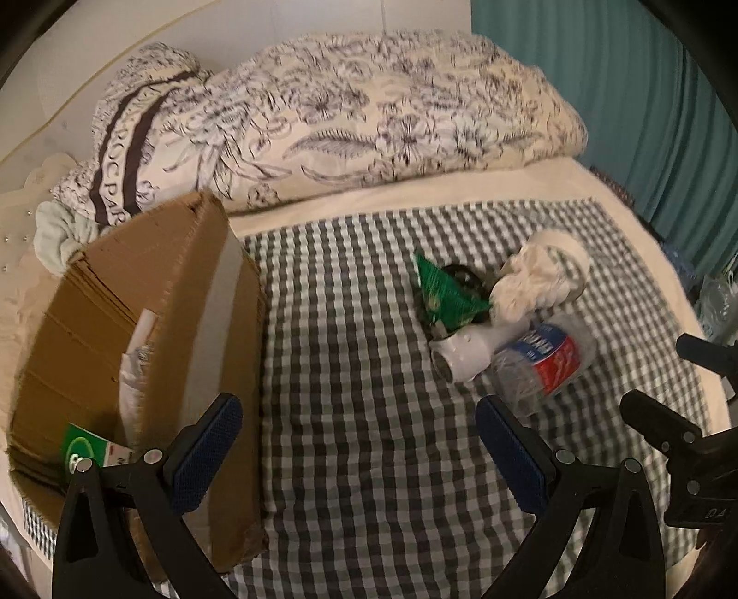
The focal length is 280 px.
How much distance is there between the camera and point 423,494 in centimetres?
18.4

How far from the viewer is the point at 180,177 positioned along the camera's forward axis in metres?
0.330

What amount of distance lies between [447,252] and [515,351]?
168 millimetres

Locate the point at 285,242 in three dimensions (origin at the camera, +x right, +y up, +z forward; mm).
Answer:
(-98, 100, 366)

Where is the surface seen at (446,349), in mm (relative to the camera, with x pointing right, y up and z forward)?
(71, -27, 221)

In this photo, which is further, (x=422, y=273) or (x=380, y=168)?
(x=380, y=168)

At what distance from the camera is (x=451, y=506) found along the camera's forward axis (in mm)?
175

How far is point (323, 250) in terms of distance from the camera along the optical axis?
1.150 feet

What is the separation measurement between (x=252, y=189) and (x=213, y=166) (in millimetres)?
74

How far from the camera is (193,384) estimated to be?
0.441 ft

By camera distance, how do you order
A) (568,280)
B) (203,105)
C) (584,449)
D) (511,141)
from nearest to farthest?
(584,449)
(568,280)
(203,105)
(511,141)

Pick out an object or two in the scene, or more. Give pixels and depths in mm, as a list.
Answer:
- cardboard box (152,295): 280 mm

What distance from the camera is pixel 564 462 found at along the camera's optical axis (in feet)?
0.190

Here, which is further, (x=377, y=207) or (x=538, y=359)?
(x=377, y=207)

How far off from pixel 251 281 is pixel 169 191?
0.867 ft

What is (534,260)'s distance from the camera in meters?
0.208

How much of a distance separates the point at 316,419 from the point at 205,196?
21.0 centimetres

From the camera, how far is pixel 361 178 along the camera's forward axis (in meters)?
0.394
